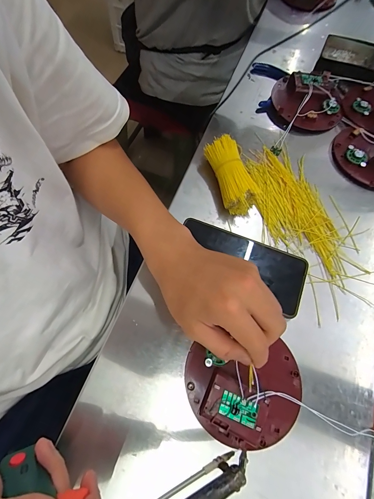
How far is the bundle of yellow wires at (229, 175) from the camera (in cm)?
35.8
